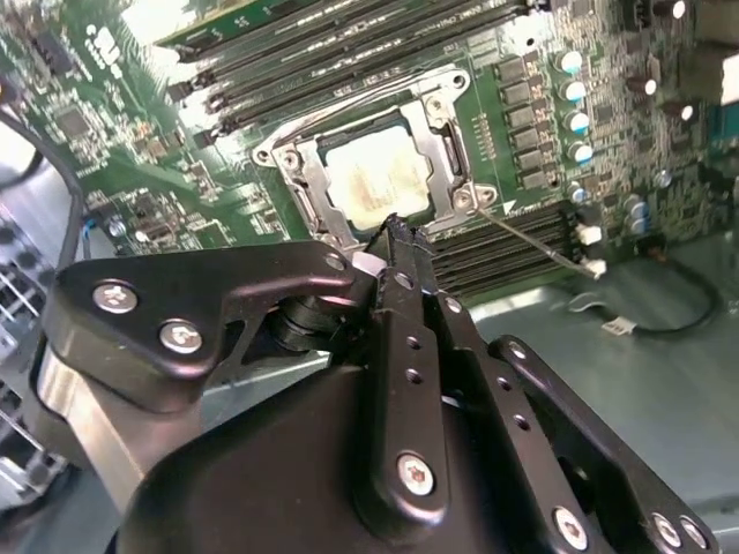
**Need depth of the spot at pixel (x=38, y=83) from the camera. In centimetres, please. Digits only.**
19.7

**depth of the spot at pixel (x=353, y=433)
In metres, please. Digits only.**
0.072

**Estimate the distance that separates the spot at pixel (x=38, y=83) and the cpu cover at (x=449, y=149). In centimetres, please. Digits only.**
18.2

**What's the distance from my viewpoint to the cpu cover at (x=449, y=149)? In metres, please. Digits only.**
0.207

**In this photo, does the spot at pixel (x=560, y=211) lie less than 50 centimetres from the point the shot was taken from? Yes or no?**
yes

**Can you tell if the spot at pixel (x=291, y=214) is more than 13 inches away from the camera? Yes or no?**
no

